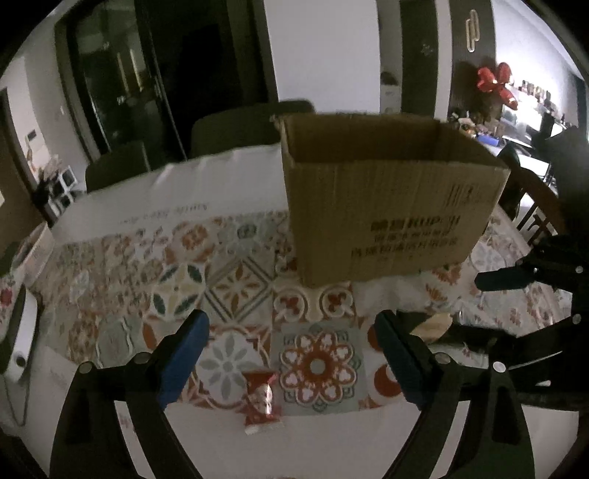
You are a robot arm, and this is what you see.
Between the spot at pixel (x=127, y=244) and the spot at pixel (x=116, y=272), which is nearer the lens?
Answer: The spot at pixel (x=116, y=272)
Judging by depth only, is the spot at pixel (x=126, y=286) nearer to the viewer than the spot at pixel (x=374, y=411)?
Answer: No
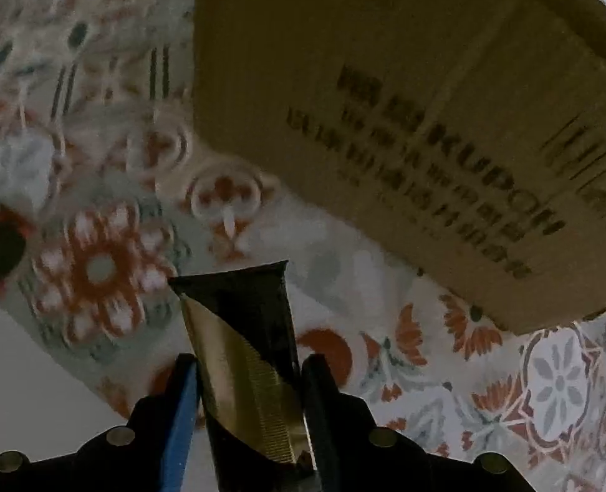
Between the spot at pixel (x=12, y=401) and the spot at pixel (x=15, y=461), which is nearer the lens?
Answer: The spot at pixel (x=15, y=461)
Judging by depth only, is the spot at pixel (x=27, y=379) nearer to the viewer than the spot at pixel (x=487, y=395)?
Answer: Yes
